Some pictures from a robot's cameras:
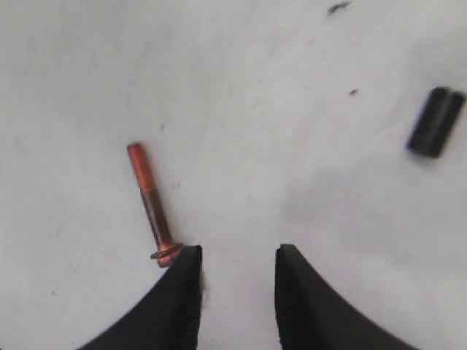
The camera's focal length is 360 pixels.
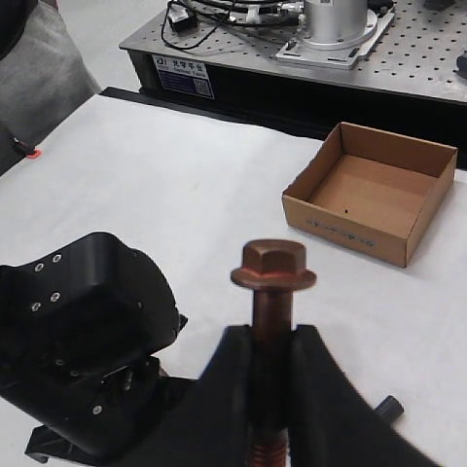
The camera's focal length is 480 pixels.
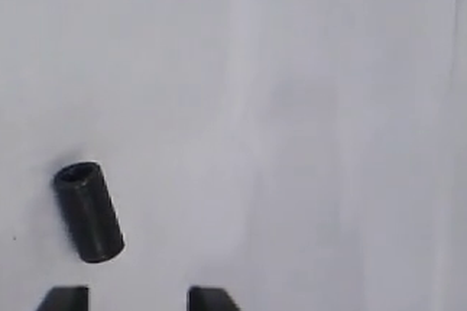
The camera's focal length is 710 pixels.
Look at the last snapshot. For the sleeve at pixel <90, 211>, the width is 18 millimeters.
